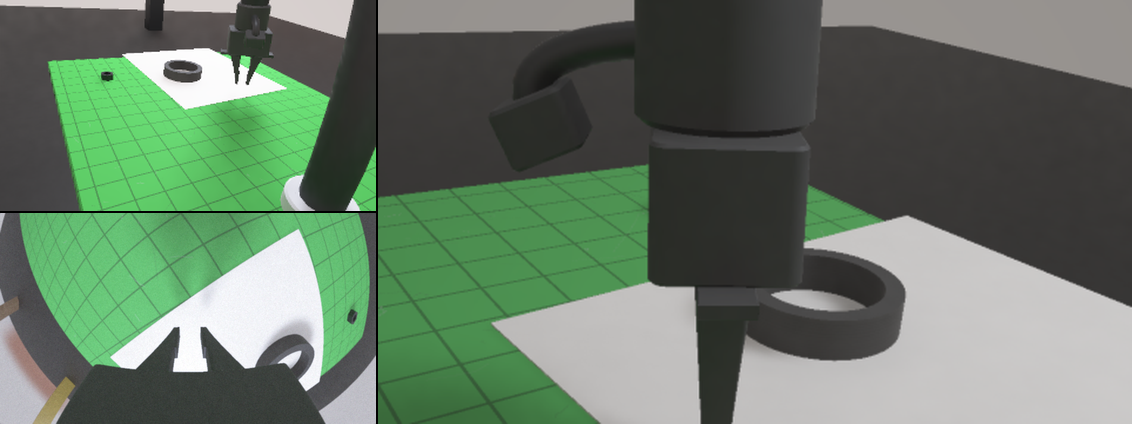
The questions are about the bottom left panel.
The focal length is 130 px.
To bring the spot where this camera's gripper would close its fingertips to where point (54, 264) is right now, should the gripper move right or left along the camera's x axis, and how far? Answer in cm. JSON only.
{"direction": "left", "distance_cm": 21.5}

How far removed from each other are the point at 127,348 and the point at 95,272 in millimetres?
110

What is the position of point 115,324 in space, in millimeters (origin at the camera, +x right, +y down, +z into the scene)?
(-94, 8, 158)

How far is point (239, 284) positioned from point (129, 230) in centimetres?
12.7

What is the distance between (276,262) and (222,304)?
0.077 m

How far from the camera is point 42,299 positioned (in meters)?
0.858

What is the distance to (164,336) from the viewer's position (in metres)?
0.158

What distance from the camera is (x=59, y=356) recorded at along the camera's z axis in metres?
1.236

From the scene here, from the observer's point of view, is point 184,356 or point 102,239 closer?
point 102,239

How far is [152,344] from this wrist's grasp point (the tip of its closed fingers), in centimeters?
6.4

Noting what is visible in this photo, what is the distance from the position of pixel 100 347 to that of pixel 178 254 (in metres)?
0.181

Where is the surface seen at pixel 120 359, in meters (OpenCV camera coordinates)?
(-0.106, 0.064, 0.184)

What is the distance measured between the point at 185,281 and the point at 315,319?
0.189 metres

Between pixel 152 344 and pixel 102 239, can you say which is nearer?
pixel 102 239

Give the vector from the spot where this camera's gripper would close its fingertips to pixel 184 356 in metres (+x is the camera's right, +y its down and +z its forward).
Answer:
(-0.006, 0.036, 0.043)

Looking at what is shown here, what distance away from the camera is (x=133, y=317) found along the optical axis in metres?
0.151

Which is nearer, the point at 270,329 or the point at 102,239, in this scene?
the point at 102,239

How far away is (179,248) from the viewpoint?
4.55 inches

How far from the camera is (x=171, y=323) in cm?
15.0

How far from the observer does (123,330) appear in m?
0.162

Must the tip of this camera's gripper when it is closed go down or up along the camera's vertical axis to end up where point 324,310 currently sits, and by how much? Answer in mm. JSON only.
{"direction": "up", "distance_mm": 25}

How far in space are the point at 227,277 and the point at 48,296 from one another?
294mm

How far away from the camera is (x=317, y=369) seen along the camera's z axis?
176 mm

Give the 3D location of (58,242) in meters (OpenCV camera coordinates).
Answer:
(-0.193, -0.113, 0.108)

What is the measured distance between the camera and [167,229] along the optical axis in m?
0.108
